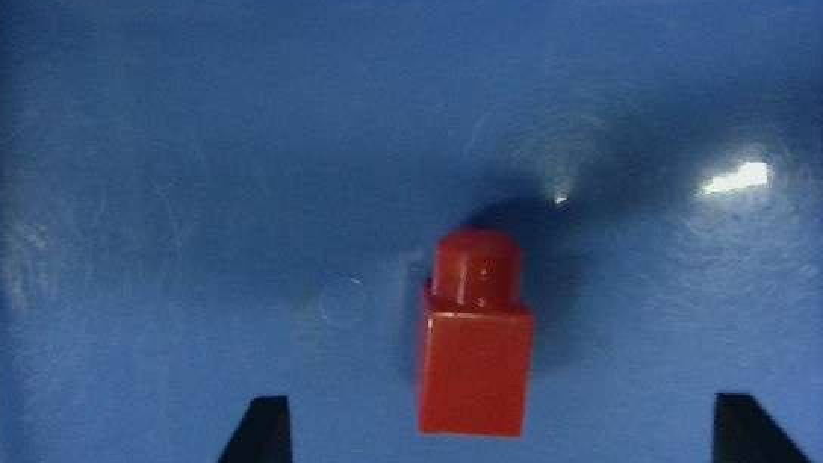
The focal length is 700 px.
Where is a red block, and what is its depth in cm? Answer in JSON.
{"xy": [475, 321], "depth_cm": 20.7}
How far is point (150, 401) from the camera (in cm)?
22.8
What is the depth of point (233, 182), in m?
0.224
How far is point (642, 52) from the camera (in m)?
0.234
